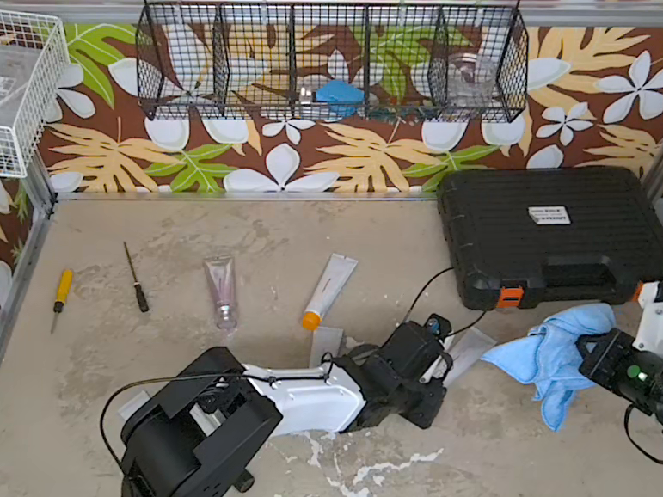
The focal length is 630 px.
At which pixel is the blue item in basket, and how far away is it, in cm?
(341, 96), 96.3 cm
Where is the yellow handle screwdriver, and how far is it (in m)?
(66, 279), 1.093 m
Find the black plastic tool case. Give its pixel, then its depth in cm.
(527, 236), 110.2 cm
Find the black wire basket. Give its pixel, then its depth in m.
(239, 51), 1.005 m
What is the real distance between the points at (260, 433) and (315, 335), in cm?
51.4
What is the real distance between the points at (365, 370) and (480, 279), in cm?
32.9
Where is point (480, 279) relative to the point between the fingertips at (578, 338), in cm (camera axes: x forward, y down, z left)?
19.6, -7.1, 7.5
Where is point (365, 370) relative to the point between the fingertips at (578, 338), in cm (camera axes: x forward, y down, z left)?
-3.9, 3.4, 28.0
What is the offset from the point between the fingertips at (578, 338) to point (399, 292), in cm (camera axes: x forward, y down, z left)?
27.3, -4.5, 19.5
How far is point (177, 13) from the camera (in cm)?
93.5
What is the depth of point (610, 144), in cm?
118.6
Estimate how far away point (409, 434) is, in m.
0.93
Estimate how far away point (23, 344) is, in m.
1.04
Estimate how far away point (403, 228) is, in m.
1.20
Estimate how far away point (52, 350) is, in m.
1.03
